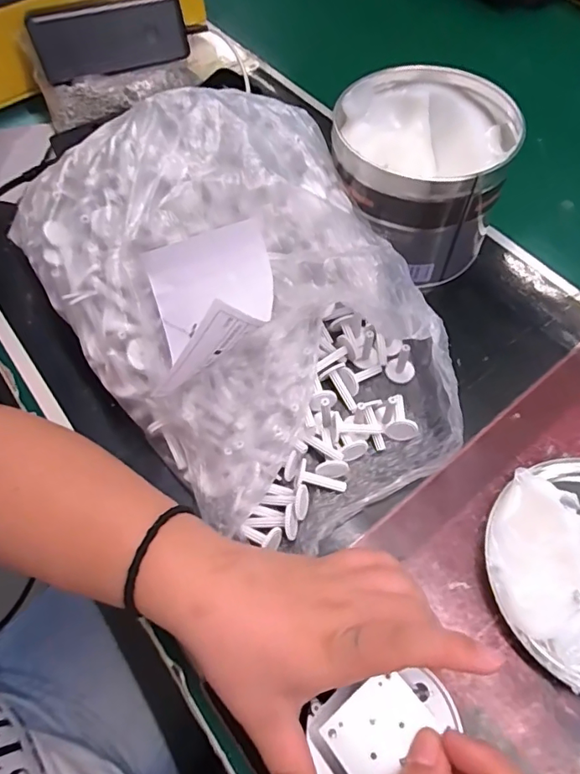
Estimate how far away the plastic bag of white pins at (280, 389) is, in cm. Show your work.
Opposite edges: (120, 115), (369, 505)
Physical span ≈ 29.1 cm
Span in pixels = √((369 - 120)² + (505 - 115)²) = 463 px
Focal length ≈ 490 px
Depth = focal length × physical span / span in pixels = 490 × 29.1 / 463 = 30.8 cm
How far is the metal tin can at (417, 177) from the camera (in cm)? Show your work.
Opposite edges: (425, 65), (425, 290)
Physical span ≈ 17.1 cm
Span in pixels = 290 - 65 = 225 px
Depth = focal length × physical span / span in pixels = 490 × 17.1 / 225 = 37.2 cm
